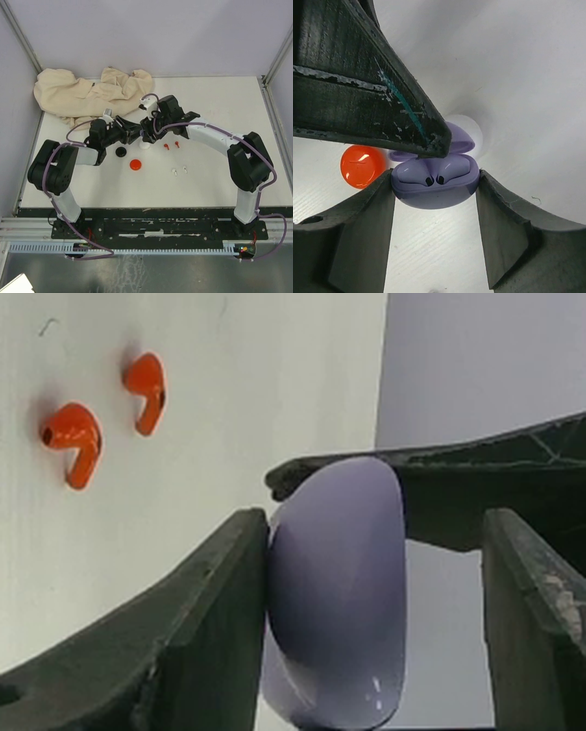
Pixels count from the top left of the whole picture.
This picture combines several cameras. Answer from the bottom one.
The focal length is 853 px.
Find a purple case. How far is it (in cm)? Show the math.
Position in the image: (333, 599)
Endpoints: (331, 727), (344, 462)
Span in pixels = sqrt((344 - 331)^2 + (727 - 462)^2) = 265 px
True span ≈ 4.7 cm
Distance = focal length * true span / span in pixels = 853 * 4.7 / 265 = 15.1 cm
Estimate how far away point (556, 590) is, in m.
0.103
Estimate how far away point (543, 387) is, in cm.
78.5
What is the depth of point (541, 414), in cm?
79.2
